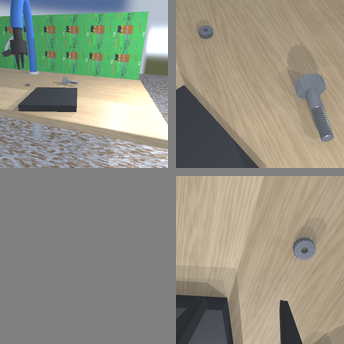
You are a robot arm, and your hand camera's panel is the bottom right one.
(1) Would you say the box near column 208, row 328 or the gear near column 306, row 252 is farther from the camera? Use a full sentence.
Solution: When the box near column 208, row 328 and the gear near column 306, row 252 are compared by camera distance, the farther is the box.
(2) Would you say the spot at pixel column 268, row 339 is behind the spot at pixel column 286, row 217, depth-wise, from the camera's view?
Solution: yep
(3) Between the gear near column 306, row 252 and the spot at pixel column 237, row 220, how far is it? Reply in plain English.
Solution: Straight-line distance, the spot at pixel column 237, row 220 to the gear near column 306, row 252: 3.5 inches.
